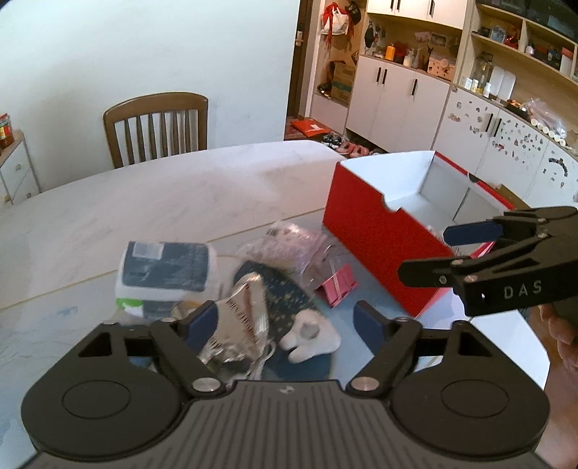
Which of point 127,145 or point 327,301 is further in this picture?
point 127,145

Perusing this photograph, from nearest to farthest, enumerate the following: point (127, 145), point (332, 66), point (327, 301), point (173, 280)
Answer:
point (173, 280) < point (327, 301) < point (127, 145) < point (332, 66)

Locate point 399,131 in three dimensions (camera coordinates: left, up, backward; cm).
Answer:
(-95.5, 92.3, -202.3)

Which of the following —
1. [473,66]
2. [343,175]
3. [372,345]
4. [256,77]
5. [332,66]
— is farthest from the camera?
[332,66]

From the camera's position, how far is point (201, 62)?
92.6cm

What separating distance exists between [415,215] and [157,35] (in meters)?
1.105

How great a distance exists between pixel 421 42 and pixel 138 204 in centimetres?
262.6

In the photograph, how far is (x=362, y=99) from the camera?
2.233 meters

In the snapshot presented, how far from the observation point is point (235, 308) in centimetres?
22.6

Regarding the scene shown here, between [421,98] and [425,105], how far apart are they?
0.214 ft

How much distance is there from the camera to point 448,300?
33.1 centimetres

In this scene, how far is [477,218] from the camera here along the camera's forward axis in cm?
42.5

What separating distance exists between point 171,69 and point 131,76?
17.1 centimetres

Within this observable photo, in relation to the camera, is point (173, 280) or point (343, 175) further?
point (343, 175)

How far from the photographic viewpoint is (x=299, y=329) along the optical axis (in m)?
0.258

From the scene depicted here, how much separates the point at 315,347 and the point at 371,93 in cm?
247.4

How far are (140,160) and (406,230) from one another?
1150 millimetres

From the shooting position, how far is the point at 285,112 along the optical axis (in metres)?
1.302

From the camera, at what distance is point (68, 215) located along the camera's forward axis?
0.372 m

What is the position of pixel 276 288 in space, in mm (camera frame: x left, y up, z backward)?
(12, -58, -322)

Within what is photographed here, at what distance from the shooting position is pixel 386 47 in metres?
1.968

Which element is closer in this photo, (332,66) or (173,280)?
(173,280)

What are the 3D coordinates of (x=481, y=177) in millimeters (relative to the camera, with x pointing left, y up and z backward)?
(-1363, 440, -1495)
